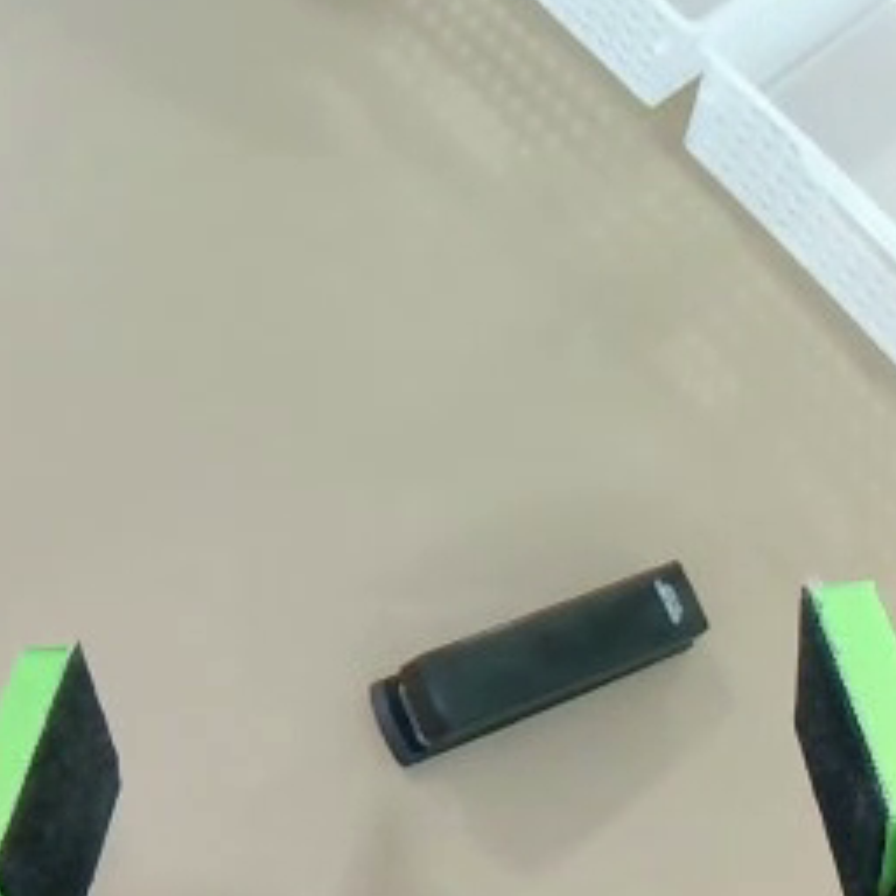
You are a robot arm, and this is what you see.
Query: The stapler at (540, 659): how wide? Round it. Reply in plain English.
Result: From the image, the width of the stapler at (540, 659) is estimated at 3 centimetres.
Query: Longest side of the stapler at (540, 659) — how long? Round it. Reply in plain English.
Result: At its longest, the stapler at (540, 659) measures roughly 12 centimetres.
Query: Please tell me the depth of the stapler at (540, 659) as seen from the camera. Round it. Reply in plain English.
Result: From the lens, the stapler at (540, 659) is about 41 centimetres away.
